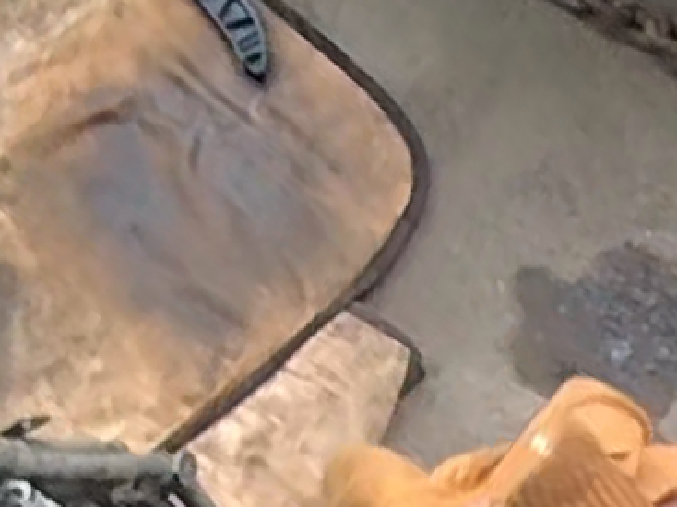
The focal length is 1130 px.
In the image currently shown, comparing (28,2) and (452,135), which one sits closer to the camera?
(452,135)

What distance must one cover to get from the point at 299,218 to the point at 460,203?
0.132m

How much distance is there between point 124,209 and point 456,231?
0.278m

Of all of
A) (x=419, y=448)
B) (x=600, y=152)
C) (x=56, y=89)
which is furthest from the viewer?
(x=56, y=89)

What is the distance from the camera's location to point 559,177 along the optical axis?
0.923 meters

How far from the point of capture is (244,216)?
93.5 centimetres

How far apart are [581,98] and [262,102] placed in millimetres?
273

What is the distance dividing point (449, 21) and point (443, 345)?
31.3 centimetres

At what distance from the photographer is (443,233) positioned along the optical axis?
0.919 metres

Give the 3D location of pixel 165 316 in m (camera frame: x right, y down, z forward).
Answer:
(-0.135, 0.049, 0.895)

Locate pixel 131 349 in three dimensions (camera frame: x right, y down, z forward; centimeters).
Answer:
(-15.8, 7.4, 88.0)

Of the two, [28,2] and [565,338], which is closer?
[565,338]

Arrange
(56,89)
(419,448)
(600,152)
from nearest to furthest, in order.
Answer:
1. (419,448)
2. (600,152)
3. (56,89)

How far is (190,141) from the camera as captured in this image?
98.0cm

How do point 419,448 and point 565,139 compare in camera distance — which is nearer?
point 419,448

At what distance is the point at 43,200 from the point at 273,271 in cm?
21.5

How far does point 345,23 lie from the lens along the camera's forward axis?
1011 millimetres

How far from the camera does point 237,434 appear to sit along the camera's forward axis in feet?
2.737

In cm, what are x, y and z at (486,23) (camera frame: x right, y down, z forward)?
(13.1, -20.4, 100.3)

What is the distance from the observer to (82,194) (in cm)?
97.2

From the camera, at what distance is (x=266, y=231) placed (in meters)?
0.924

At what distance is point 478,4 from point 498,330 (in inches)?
12.55

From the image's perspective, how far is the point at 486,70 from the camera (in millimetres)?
983
